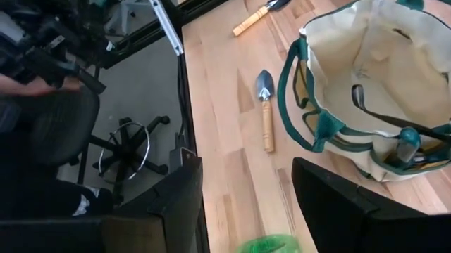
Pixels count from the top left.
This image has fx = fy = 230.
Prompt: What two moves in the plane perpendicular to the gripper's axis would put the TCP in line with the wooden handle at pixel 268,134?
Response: Right 56 millimetres; down 95 millimetres

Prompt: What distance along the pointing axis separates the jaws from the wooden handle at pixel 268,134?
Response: About 266 millimetres

